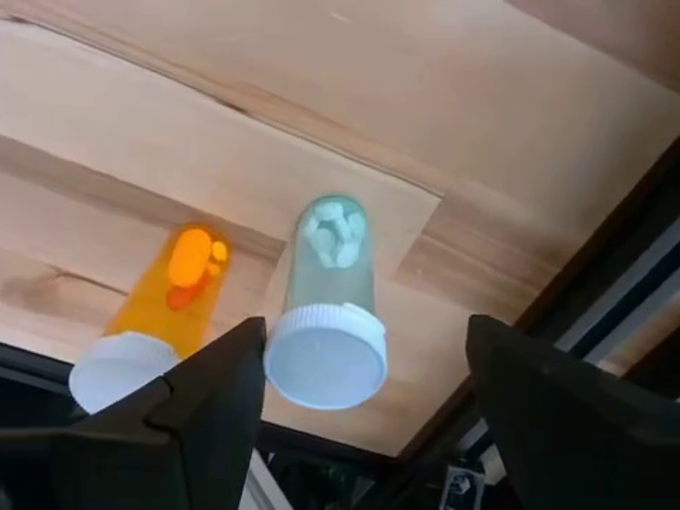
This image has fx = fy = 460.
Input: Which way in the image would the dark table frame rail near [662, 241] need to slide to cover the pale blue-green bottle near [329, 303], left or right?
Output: left
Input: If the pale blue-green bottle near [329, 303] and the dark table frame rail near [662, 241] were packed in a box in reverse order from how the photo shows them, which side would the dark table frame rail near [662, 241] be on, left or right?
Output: left
